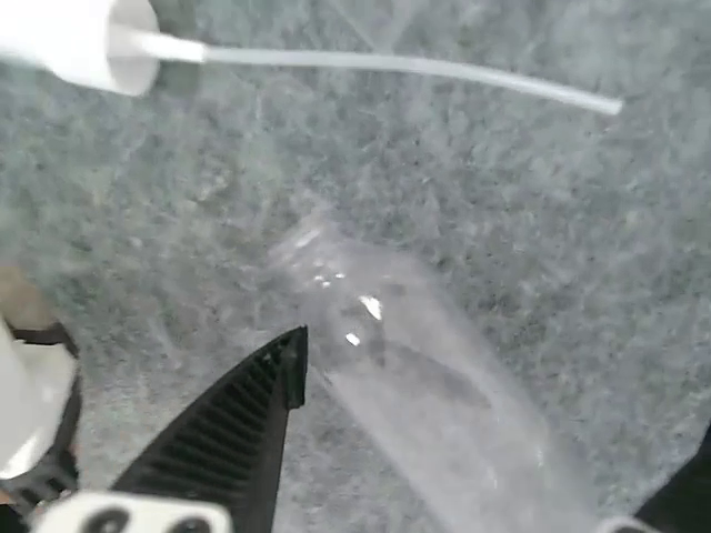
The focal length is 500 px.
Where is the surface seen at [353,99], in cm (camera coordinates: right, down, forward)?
(-0.3, -4.5, 13.5)

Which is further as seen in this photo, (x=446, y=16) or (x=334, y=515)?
(x=334, y=515)

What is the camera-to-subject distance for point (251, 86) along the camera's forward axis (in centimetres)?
13.6

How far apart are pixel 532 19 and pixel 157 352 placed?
15.3cm

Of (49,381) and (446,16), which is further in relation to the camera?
(49,381)

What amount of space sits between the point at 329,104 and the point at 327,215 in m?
0.031

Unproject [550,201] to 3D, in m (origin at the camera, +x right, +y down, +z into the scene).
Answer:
(0.052, -0.019, 0.142)

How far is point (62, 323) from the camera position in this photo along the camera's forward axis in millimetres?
172

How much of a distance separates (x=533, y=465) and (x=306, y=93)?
14.4cm

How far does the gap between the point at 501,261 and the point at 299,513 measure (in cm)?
12.8

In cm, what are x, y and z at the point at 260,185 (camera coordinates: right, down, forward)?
(-3.1, -2.4, 14.7)

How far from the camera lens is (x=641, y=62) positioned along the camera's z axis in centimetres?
12.8

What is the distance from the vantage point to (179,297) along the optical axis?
6.41 inches

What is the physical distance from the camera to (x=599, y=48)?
0.418 feet

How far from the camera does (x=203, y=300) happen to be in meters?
0.162

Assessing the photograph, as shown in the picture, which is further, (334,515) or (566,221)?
(334,515)

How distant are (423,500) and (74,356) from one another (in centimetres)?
13.7

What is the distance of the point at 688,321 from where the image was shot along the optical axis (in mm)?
152

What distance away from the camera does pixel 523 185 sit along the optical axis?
141 mm

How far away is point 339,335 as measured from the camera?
0.160 meters

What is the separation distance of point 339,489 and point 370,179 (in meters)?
0.120
